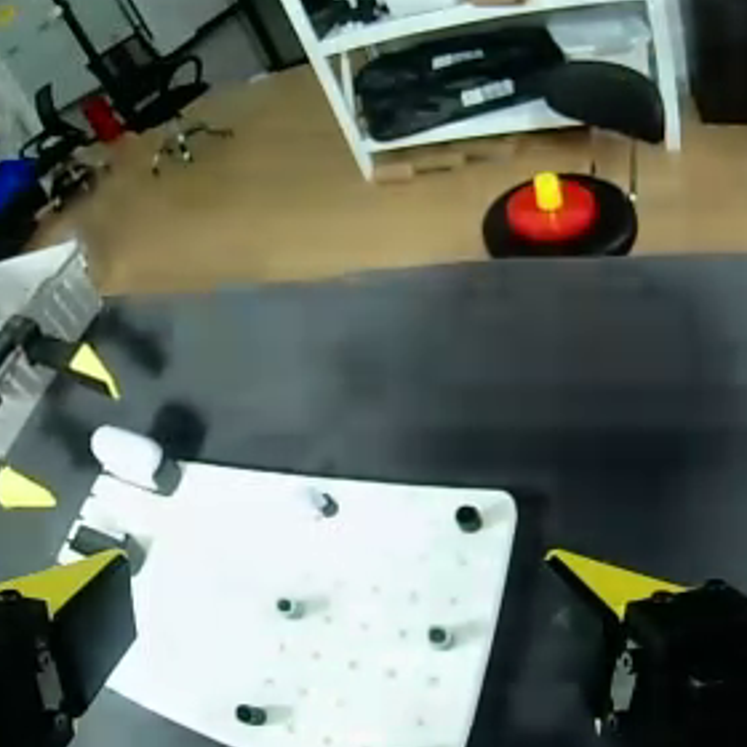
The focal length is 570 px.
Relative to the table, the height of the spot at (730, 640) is 18cm.
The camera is 26cm above the table.
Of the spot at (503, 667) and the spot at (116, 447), the spot at (503, 667) is lower.
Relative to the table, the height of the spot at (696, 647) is 18cm.
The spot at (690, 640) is 18cm above the table.
